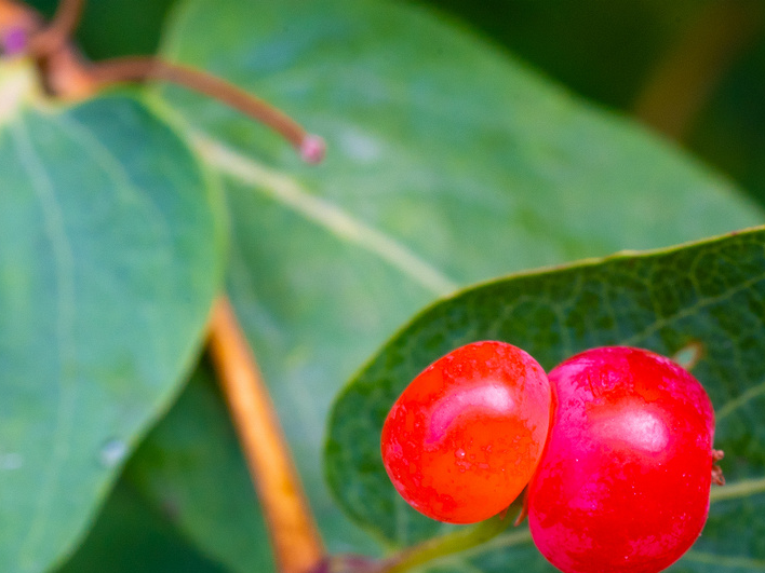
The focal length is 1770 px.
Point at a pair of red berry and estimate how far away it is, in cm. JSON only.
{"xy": [562, 452], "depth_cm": 5.9}
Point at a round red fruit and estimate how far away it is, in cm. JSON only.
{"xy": [621, 467], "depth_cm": 5.8}
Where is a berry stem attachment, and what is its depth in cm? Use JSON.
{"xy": [398, 563], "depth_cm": 7.3}
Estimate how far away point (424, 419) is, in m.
0.058
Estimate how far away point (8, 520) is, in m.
0.077
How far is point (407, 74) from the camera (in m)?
0.096
